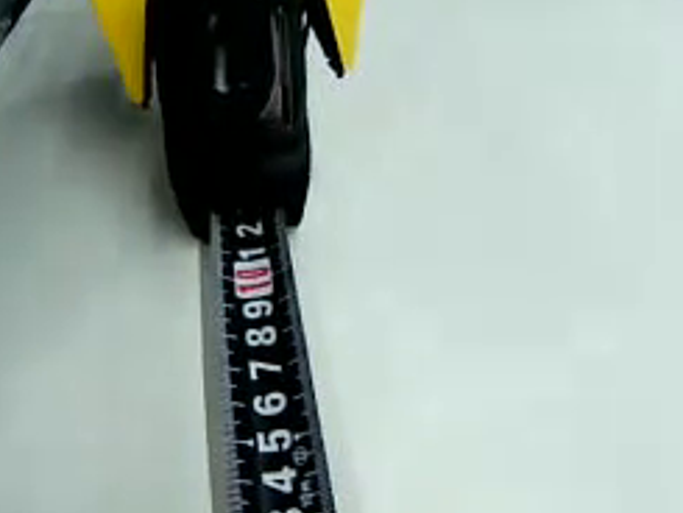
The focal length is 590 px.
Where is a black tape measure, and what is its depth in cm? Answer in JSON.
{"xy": [280, 494], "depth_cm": 12.7}
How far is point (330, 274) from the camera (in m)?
0.182
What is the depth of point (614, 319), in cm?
16.6
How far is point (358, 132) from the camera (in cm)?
22.8
